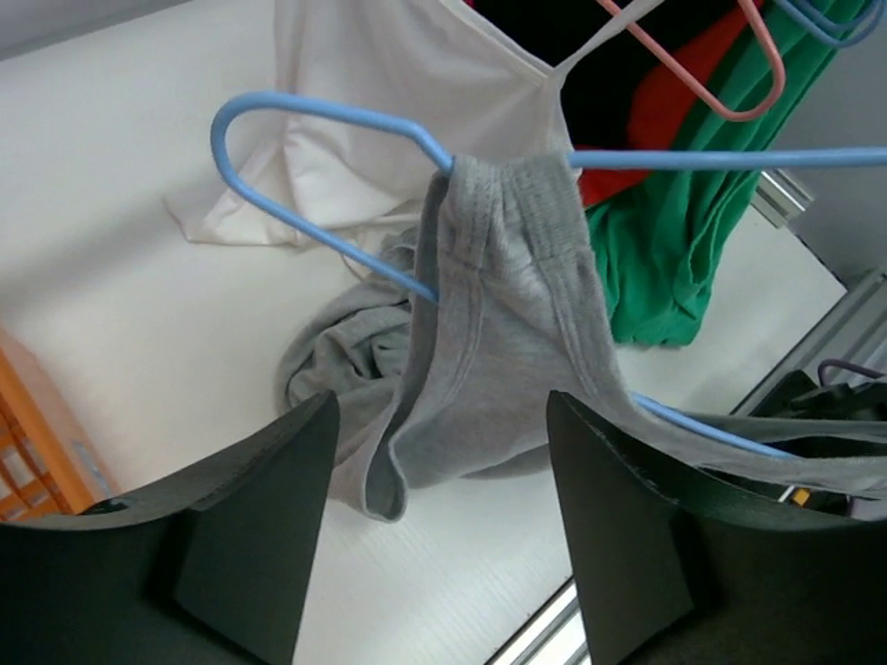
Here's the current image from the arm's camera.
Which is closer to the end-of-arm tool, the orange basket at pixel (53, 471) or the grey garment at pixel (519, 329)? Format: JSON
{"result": "grey garment"}
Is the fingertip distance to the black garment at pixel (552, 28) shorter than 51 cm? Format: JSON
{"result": true}
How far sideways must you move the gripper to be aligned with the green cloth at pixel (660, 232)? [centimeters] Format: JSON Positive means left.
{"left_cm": -19.0}
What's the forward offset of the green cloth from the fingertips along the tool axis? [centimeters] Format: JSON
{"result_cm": 29.6}
